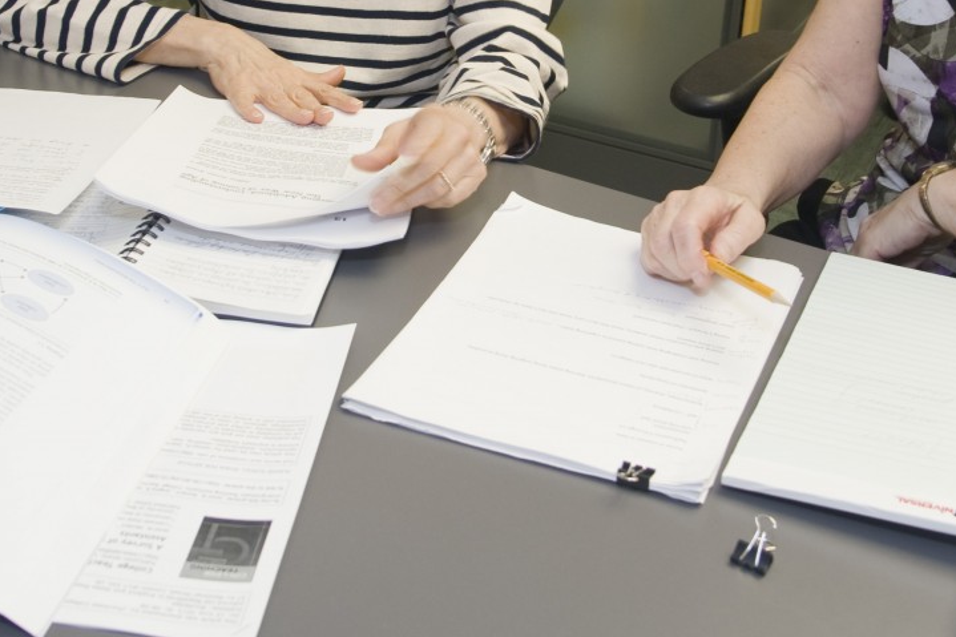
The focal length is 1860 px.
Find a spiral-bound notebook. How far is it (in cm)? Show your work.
Pixel: (204, 258)
Edge pixels: (23, 212), (323, 298)
Size in pixels = √((323 - 23)² + (298 - 212)²) = 312 px
Real size ≈ 18.8 cm
Depth = focal length × real size / size in pixels = 1860 × 18.8 / 312 = 112.1 cm
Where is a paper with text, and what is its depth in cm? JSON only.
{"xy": [192, 502], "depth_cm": 92.3}
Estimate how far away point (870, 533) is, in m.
0.93
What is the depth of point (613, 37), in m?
2.50
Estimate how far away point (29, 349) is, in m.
0.97
